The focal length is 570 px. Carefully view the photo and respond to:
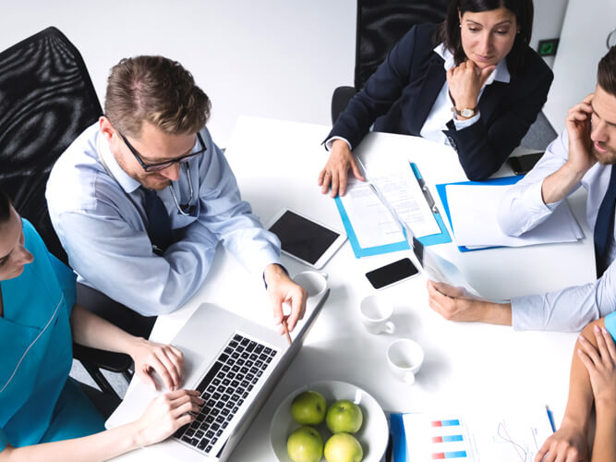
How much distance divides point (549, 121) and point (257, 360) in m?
2.59

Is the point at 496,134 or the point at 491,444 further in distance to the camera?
the point at 496,134

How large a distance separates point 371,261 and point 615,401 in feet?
2.22

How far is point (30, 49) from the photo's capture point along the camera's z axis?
163cm

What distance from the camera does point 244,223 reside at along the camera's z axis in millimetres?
1585

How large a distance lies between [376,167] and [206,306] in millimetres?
763

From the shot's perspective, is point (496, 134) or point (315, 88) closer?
point (496, 134)

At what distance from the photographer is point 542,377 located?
131 centimetres

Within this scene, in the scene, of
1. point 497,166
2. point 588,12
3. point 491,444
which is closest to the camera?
point 491,444

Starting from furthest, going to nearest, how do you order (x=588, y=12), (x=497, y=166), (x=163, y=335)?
(x=588, y=12)
(x=497, y=166)
(x=163, y=335)

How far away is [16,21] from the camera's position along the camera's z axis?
2769mm

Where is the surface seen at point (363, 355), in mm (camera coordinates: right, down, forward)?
(134, 298, 1364)

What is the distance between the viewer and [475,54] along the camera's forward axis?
181 centimetres

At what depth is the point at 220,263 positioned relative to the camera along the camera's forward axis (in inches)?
62.5

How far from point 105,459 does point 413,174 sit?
46.1 inches

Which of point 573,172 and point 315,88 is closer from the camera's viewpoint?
point 573,172

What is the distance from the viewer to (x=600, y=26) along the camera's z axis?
270 centimetres

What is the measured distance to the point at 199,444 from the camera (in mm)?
1160

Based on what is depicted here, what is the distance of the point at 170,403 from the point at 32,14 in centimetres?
236

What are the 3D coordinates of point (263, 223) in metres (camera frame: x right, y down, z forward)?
(-0.13, -0.02, 1.70)

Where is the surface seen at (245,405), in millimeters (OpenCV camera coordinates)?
(-126, 352, 1165)

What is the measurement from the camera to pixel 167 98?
4.24ft

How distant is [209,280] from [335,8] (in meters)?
2.03
